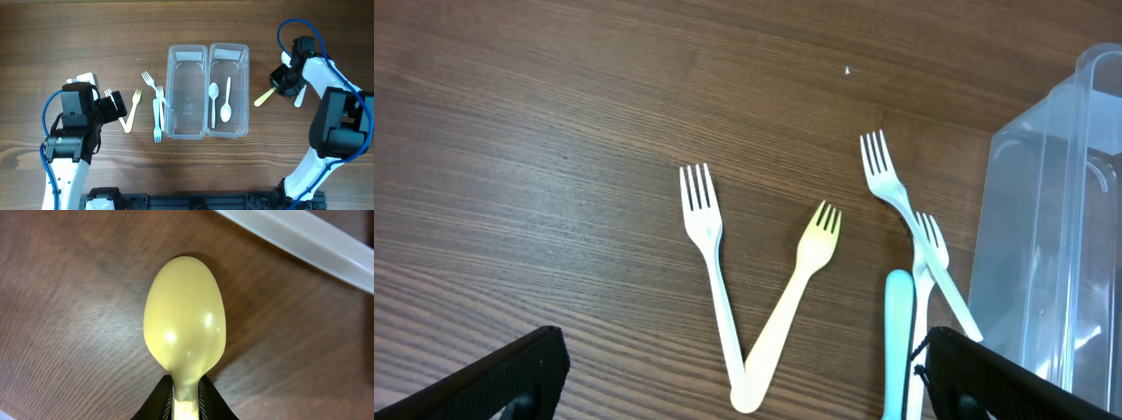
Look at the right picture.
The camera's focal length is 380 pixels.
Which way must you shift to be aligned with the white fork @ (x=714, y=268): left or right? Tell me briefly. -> The white fork @ (x=714, y=268) lies to the gripper's left.
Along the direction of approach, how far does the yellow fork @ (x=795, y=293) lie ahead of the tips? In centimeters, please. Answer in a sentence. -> The approach depth from the fingertips to the yellow fork @ (x=795, y=293) is about 14.7 cm.
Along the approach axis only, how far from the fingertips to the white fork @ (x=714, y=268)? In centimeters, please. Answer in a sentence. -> Along where the gripper points, the separation between its tips and the white fork @ (x=714, y=268) is 14.9 cm.
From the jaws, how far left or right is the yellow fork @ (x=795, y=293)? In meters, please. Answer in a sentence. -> Compared with the fingertips, the yellow fork @ (x=795, y=293) sits off to the side by 0.034 m to the right.
